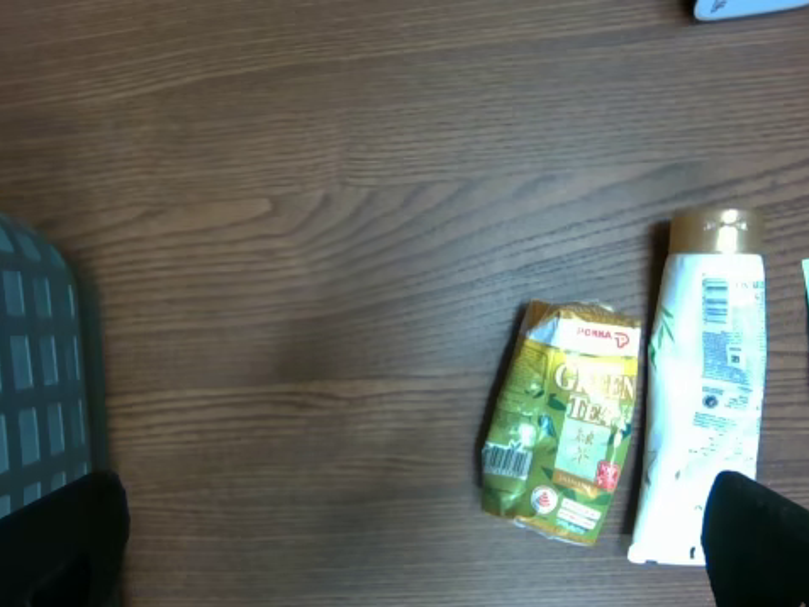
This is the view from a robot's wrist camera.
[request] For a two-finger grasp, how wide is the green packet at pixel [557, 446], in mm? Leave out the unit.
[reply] 73
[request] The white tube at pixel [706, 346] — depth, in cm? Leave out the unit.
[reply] 30.5
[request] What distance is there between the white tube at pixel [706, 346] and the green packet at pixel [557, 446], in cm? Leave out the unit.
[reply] 10.0
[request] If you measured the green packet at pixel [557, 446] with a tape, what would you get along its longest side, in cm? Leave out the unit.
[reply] 12.8
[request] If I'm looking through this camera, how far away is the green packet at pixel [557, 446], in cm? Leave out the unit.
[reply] 31.0
